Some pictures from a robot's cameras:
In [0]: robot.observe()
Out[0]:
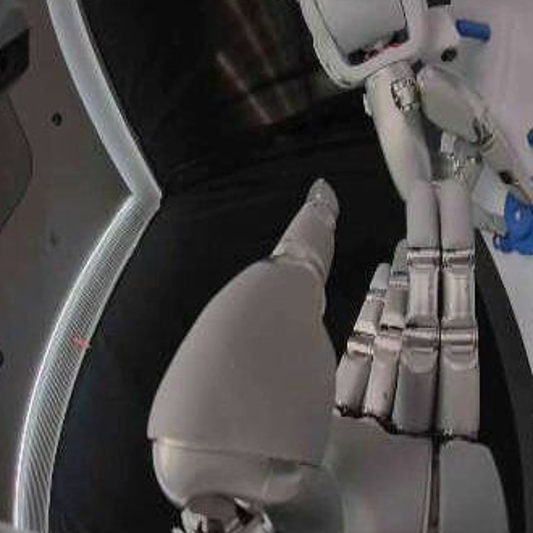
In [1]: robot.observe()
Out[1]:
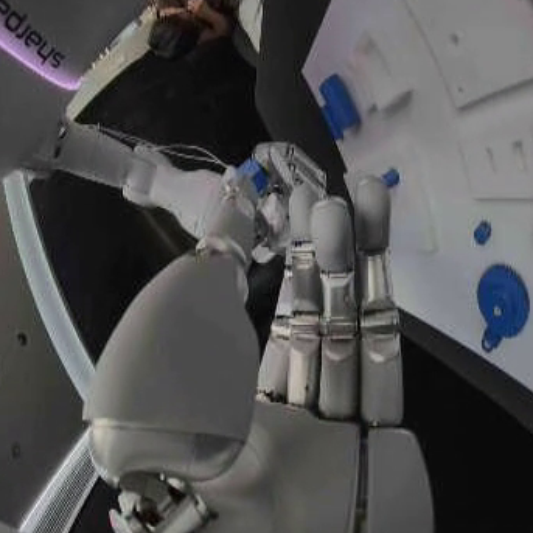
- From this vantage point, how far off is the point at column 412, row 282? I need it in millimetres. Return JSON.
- {"estimate_mm": 267}
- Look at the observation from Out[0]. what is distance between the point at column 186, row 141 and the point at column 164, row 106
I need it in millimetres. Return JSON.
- {"estimate_mm": 237}
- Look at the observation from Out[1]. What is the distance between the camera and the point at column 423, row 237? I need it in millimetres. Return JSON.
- {"estimate_mm": 208}
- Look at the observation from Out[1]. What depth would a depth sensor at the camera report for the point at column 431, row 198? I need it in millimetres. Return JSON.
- {"estimate_mm": 179}
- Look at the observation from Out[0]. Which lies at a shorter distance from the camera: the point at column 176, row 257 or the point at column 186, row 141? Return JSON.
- {"estimate": "point at column 176, row 257"}
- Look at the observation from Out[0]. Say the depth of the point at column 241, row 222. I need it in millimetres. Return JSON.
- {"estimate_mm": 1121}
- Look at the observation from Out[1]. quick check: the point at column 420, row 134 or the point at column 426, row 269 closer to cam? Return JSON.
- {"estimate": "point at column 420, row 134"}
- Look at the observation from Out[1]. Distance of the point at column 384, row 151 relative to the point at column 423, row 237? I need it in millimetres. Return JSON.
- {"estimate_mm": 91}
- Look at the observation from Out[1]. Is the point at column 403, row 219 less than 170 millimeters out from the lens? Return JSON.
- {"estimate": false}
